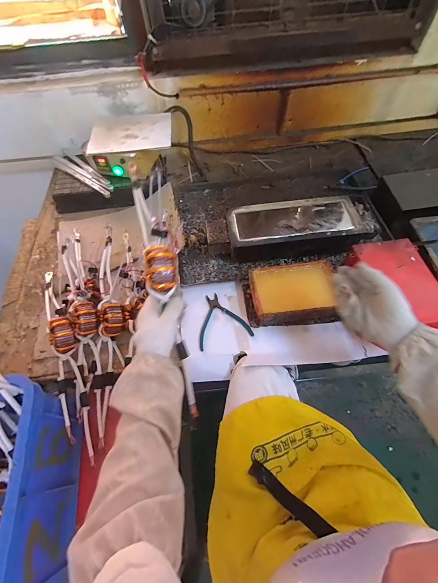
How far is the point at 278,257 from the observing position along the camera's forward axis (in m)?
0.718

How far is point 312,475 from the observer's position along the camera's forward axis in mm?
432

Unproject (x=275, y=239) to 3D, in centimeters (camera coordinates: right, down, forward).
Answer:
(14.0, -12.9, 64.7)

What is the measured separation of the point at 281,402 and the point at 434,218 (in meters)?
0.646

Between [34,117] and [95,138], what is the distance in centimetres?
27.7

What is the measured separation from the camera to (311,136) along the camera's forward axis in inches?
38.97

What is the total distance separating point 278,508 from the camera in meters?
0.418

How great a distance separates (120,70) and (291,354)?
100.1cm

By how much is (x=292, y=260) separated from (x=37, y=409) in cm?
64.8

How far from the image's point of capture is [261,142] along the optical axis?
1.010 m

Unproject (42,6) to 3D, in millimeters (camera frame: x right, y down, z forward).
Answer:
(-497, -805, 734)

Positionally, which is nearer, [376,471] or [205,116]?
[376,471]

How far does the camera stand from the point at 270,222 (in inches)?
27.08

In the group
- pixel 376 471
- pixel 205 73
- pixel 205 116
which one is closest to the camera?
pixel 376 471

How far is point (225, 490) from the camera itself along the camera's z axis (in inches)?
17.83

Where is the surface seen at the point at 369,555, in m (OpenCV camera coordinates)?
(0.141, 0.248, 0.244)

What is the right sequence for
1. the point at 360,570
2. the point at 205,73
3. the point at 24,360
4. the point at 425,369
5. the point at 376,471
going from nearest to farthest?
the point at 360,570 → the point at 425,369 → the point at 376,471 → the point at 24,360 → the point at 205,73

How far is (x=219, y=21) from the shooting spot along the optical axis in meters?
0.826

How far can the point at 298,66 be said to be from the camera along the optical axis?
822 mm

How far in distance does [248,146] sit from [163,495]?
1.088 m

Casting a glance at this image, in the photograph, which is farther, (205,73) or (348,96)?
(348,96)

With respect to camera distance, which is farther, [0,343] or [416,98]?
[416,98]

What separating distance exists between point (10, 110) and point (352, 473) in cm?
134.6
